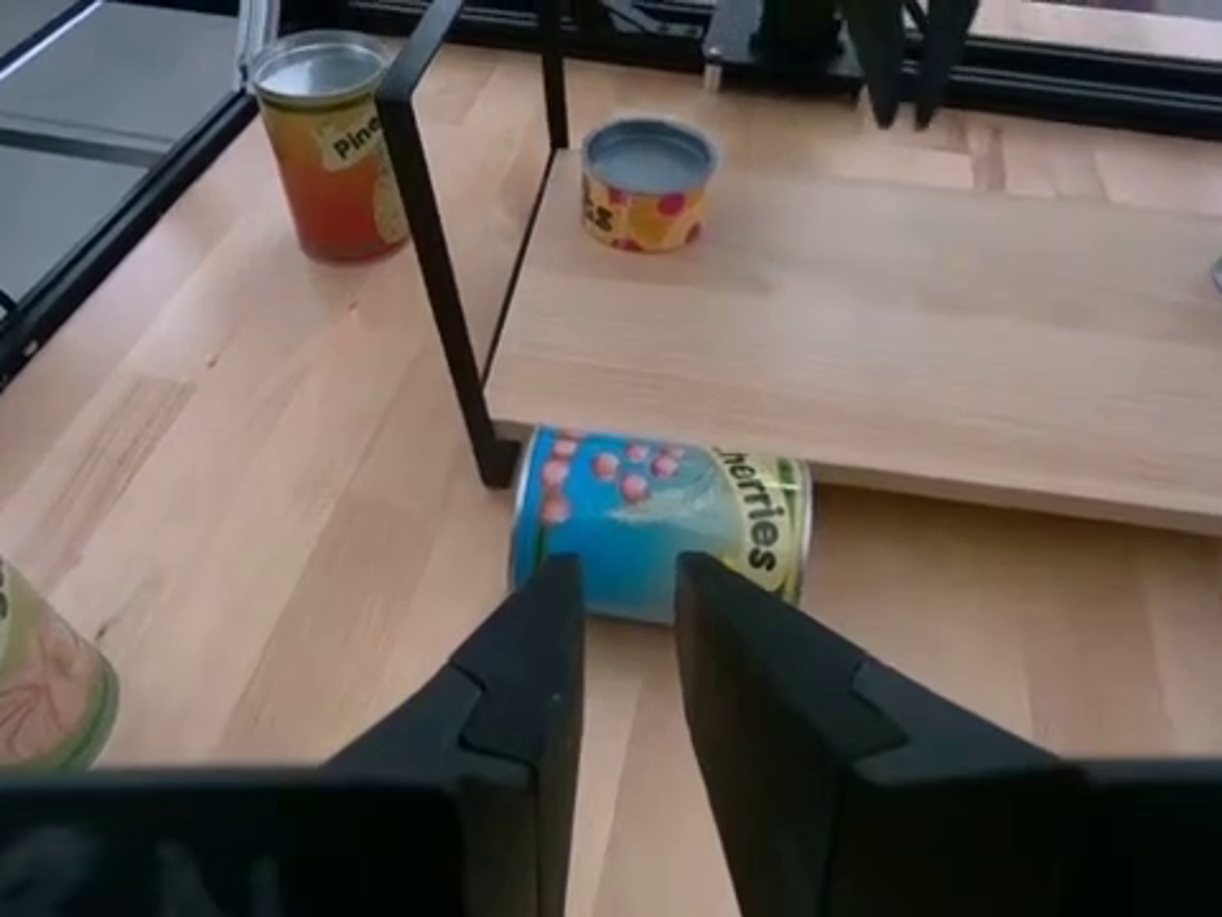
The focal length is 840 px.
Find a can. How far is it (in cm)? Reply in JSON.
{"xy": [627, 500], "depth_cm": 28.1}
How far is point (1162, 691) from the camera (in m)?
0.31
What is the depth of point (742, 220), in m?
0.41
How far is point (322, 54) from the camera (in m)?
0.40
